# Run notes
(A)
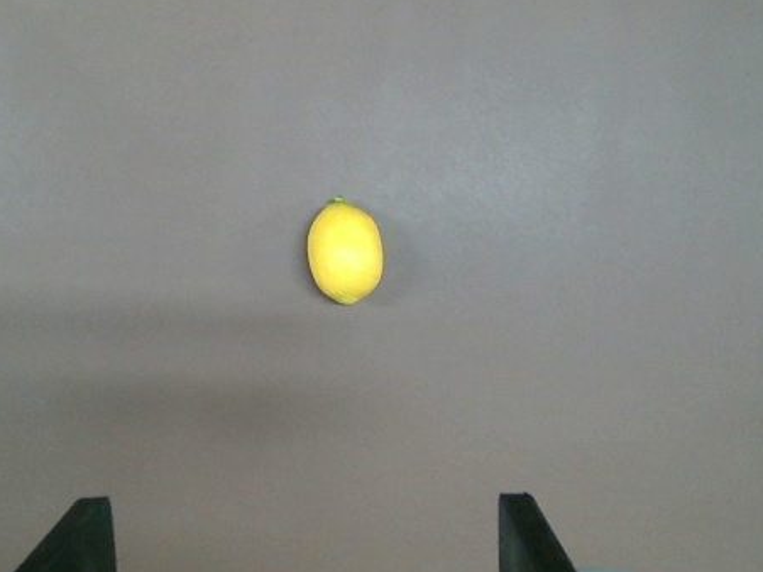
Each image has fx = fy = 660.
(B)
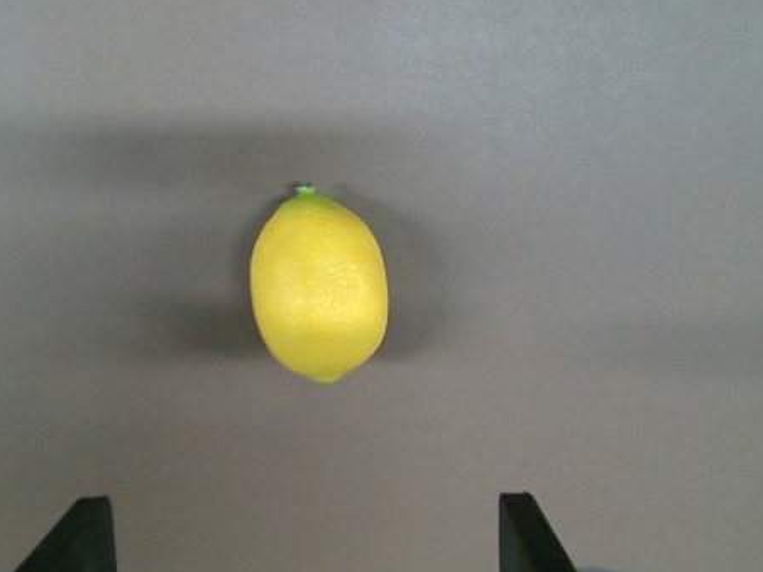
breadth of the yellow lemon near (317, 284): 0.06 m
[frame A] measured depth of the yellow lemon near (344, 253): 0.54 m
